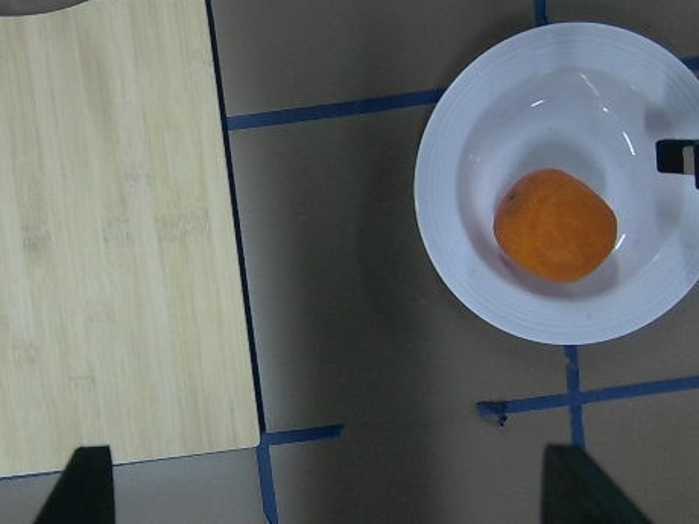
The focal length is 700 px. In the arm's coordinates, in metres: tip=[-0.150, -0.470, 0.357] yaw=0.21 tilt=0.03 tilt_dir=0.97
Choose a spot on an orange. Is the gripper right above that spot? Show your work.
Orange: at (555, 227)
Spot straight below the gripper: (272, 247)
Error right in the image ≈ 0.185 m
Error up in the image ≈ 0.020 m
Image right, in the arm's axes = (cos(yaw), sin(yaw)) = (cos(0.21), sin(0.21)) = (0.978, 0.208)
Image up, in the arm's axes = (-sin(yaw), cos(yaw)) = (-0.208, 0.978)
Move = error right × image right + error up × image up = 0.185 × (0.978, 0.208) + 0.020 × (-0.208, 0.978) = (0.177, 0.058) m
New position = tip + move = (-0.150, -0.470) + (0.177, 0.058) = (0.027, -0.412) m
Distance to move = √(0.177² + 0.058²) = 0.186 m
Lined up (within 0.02 m)? 0.186 ≥ 0.02, so no
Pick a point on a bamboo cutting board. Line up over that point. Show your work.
Bamboo cutting board: at (52, 140)
Spot straight below the gripper: (272, 247)
Error right in the image ≈ -0.155 m
Error up in the image ≈ 0.081 m
Image right, in the arm's axes = (cos(yaw), sin(yaw)) = (cos(0.21), sin(0.21)) = (0.978, 0.208)
Image up, in the arm's axes = (-sin(yaw), cos(yaw)) = (-0.208, 0.978)
Move = error right × image right + error up × image up = -0.155 × (0.978, 0.208) + 0.081 × (-0.208, 0.978) = (-0.168, 0.047) m
New position = tip + move = (-0.150, -0.470) + (-0.168, 0.047) = (-0.318, -0.423) m
Distance to move = √((-0.168)² + 0.047²) = 0.174 m
Lined up before the move (within 0.02 m)? 0.174 ≥ 0.02, so no
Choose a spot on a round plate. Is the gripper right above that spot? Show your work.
Round plate: at (575, 97)
Spot straight below the gripper: (272, 247)
Error right in the image ≈ 0.218 m
Error up in the image ≈ 0.107 m
Image right, in the arm's axes = (cos(yaw), sin(yaw)) = (cos(0.21), sin(0.21)) = (0.978, 0.208)
Image up, in the arm's axes = (-sin(yaw), cos(yaw)) = (-0.208, 0.978)
Move = error right × image right + error up × image up = 0.218 × (0.978, 0.208) + 0.107 × (-0.208, 0.978) = (0.191, 0.150) m
New position = tip + move = (-0.150, -0.470) + (0.191, 0.150) = (0.041, -0.320) m
Distance to move = √(0.191² + 0.150²) = 0.243 m
Lined up (within 0.02 m)? 0.243 ≥ 0.02, so no
